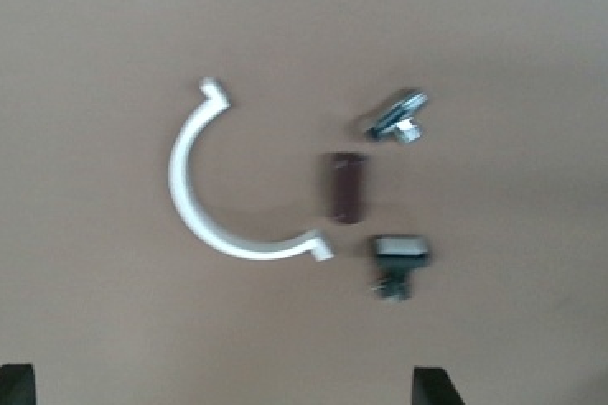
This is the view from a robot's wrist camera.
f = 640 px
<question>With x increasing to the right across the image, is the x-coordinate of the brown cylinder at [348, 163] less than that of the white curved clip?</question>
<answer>no</answer>
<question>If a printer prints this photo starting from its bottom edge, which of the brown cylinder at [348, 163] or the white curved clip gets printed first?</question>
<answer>the white curved clip</answer>
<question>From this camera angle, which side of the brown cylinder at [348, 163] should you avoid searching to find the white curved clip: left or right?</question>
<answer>right</answer>
